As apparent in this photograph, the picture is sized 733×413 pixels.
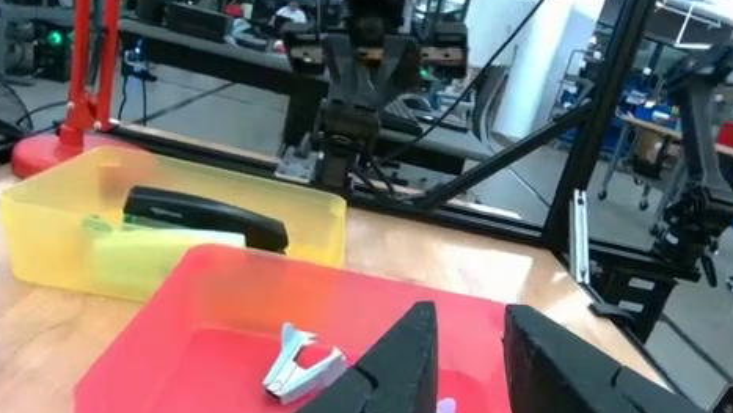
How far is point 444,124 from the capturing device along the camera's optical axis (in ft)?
4.27

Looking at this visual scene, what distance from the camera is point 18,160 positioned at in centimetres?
58.5

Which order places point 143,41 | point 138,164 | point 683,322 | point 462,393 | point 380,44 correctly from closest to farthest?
point 462,393, point 380,44, point 138,164, point 143,41, point 683,322

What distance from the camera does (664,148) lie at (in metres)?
4.77

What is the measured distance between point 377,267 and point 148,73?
0.76 m

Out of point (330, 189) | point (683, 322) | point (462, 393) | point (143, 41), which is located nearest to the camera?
point (462, 393)

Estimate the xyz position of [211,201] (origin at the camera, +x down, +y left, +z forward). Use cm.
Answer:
(-0.4, 14.5, 50.0)

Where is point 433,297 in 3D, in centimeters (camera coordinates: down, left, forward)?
(7.4, -5.5, 40.4)

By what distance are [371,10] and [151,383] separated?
363 mm

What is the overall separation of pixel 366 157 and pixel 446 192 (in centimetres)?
13.3

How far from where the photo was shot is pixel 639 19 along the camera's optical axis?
26.70 inches

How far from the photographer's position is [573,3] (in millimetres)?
4187

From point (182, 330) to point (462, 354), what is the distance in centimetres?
21.5

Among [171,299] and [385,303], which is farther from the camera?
[385,303]

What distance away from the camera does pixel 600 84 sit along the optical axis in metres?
0.72

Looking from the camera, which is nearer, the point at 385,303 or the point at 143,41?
the point at 385,303

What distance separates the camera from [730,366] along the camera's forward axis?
2368 millimetres

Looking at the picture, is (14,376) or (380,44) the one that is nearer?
(14,376)

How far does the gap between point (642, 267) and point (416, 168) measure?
1.671 feet

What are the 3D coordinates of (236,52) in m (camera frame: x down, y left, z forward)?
(-0.299, 0.250, 1.035)

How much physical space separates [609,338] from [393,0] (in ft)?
1.39

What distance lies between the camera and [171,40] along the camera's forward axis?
1.03 metres

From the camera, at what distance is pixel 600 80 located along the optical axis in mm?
717
